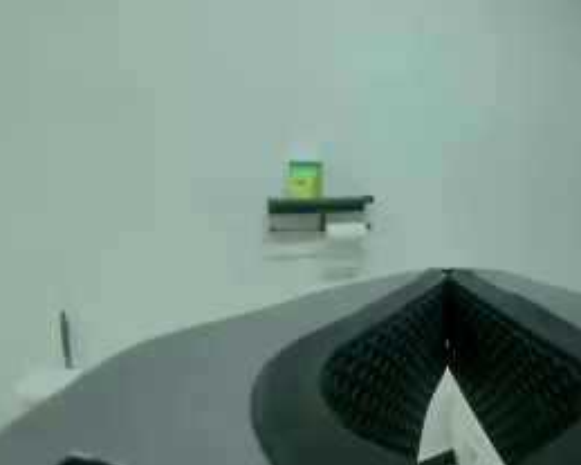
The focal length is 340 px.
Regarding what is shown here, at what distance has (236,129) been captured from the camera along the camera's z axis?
104.5cm

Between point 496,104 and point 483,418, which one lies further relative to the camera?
point 496,104

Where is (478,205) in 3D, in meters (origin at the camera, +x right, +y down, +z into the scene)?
(0.672, -0.065, 1.133)

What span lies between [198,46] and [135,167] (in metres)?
0.400

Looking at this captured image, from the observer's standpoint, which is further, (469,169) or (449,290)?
(469,169)

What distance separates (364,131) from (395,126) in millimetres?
113

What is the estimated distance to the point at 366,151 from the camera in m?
1.075

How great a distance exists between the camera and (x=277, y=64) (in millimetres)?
1019

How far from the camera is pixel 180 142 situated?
1042 millimetres

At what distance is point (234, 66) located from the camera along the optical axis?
1013mm

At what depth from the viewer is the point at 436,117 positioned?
1075 millimetres

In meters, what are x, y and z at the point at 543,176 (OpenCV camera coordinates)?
(1.026, -0.170, 1.142)

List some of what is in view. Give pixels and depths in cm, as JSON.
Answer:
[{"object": "white toilet paper roll", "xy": [344, 230], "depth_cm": 100.6}, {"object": "small green box", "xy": [308, 178], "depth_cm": 98.4}]

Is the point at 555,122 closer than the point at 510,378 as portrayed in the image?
No

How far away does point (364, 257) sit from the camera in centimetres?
112.5

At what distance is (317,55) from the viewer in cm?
102.0

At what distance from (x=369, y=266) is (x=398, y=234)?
14.0cm

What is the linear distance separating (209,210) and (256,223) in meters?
0.140
